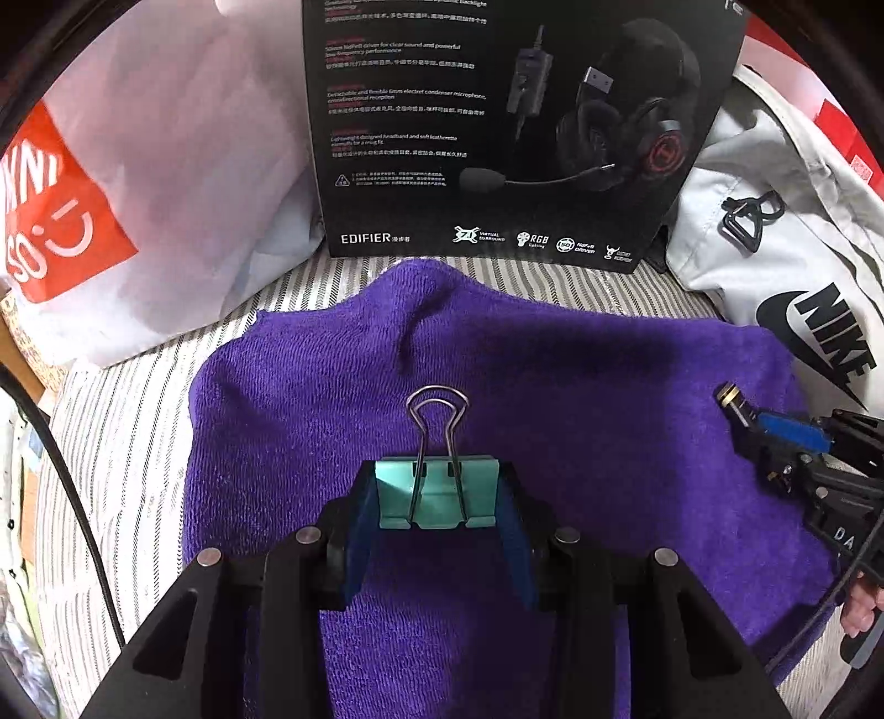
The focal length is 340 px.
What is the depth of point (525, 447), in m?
0.136
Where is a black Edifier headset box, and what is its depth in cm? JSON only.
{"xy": [545, 130], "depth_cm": 12.3}
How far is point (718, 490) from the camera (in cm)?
12.8
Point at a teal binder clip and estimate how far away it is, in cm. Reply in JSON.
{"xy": [431, 493], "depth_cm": 11.2}
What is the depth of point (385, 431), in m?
0.131
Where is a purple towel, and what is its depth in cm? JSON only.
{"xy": [609, 423], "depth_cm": 14.4}
